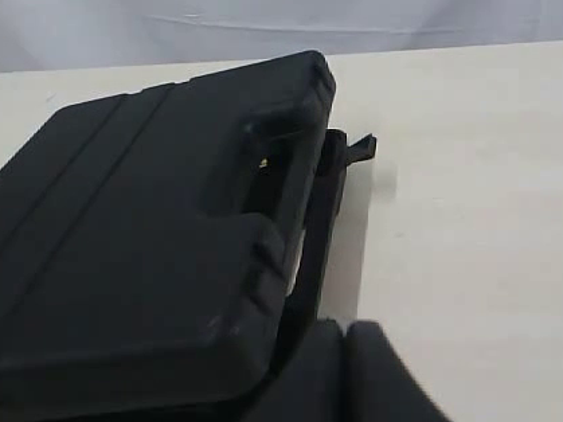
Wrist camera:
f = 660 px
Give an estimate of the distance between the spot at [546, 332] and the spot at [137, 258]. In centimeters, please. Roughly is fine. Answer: 21
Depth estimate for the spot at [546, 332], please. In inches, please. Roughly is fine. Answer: 13
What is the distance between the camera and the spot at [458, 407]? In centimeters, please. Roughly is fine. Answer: 31
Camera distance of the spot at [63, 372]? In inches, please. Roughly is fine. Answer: 10
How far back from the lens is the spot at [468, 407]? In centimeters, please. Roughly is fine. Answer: 31
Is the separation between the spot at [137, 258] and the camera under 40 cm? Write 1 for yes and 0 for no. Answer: 1
